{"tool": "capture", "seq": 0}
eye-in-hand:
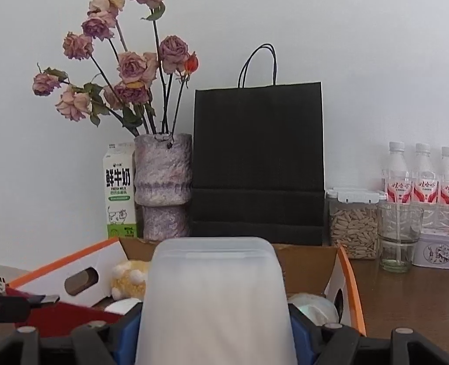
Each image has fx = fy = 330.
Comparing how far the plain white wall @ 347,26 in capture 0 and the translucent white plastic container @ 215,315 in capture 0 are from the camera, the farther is the plain white wall.
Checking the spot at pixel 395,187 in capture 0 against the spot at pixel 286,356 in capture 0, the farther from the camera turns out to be the spot at pixel 395,187 in capture 0.
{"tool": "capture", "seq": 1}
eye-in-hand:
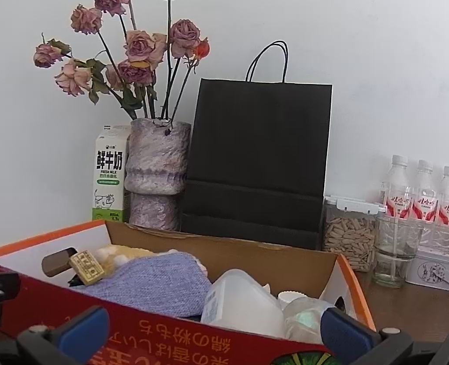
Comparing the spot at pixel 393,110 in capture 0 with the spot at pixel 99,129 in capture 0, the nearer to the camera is the spot at pixel 393,110 in capture 0.
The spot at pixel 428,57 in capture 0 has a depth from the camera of 594 millimeters.
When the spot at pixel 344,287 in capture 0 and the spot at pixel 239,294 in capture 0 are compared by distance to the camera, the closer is the spot at pixel 239,294 in capture 0.
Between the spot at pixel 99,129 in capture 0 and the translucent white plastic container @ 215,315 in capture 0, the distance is 827 millimeters.
